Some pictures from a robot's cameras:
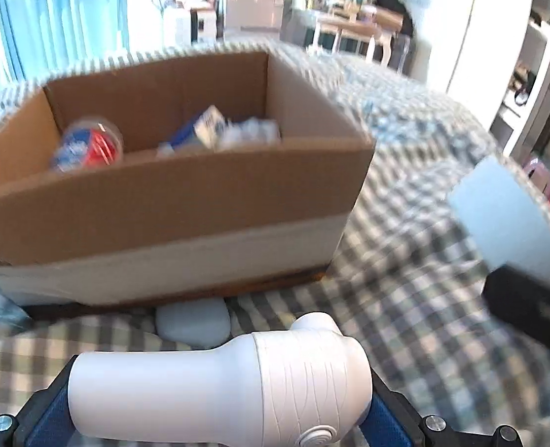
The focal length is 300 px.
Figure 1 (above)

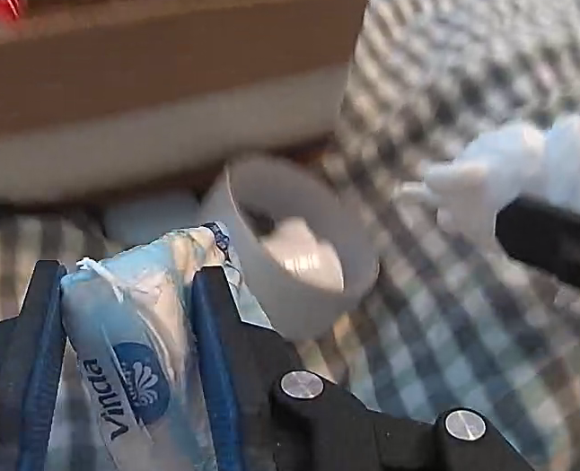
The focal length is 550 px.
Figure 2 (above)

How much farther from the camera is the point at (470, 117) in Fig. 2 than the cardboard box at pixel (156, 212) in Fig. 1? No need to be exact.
0.17 m
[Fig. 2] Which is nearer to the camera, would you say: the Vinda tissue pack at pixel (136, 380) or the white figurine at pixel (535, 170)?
The Vinda tissue pack
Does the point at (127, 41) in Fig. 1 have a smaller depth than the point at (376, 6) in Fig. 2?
No
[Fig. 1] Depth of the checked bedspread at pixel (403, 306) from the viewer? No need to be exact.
0.17 m
